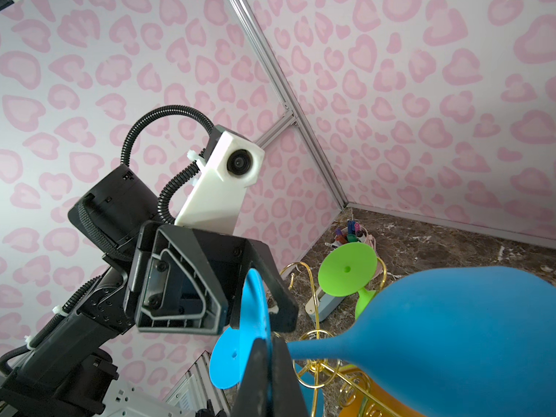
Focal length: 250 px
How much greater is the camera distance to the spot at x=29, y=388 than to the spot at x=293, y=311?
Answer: It's 17 centimeters farther away.
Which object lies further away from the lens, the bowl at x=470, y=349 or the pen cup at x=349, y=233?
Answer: The pen cup, it's more distant.
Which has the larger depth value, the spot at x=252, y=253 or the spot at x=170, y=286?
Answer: That's the spot at x=252, y=253.
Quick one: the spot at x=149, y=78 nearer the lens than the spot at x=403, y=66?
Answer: no
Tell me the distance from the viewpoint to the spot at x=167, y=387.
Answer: Around 78 centimeters.
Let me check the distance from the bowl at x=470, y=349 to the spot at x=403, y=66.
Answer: Estimated: 56 centimeters.
